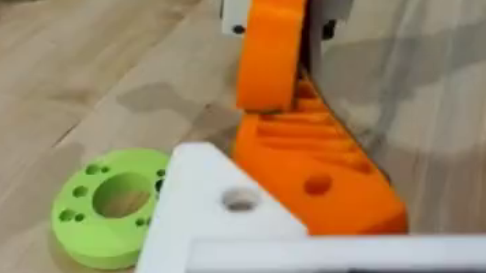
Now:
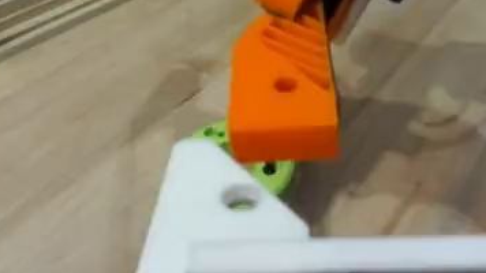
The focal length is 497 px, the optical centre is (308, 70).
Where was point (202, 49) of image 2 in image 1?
[73, 80]
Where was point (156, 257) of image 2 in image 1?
on the gripper
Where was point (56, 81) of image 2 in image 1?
out of view
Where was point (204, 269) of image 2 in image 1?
on the gripper
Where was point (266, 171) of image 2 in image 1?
hidden
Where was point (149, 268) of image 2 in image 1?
on the gripper
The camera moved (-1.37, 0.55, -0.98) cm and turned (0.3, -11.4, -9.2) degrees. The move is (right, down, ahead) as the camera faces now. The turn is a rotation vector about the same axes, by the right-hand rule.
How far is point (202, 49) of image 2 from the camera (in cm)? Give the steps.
Match in image 1: (73, 80)
Lens distortion: small
With the camera's turn undone = (73, 80) rotated by (-0.3, 11.4, 9.2) degrees = (186, 54)
Parallax in x = 186 − 202 = -16 px
Pixels from centre = 186 − 308 = -122 px
Depth = (focal length × move right − pixels from centre × move ahead) / parallax = (497 × (-1.37) − (-122) × (-0.98)) / (-16) = (-680.89 − 119.56) / (-16) = -800.45 / (-16) = 50.0 cm
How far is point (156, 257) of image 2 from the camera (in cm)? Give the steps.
Match in image 1: it moves with the camera, so can't triangulate
Depth by eye ≈ 9.6 cm
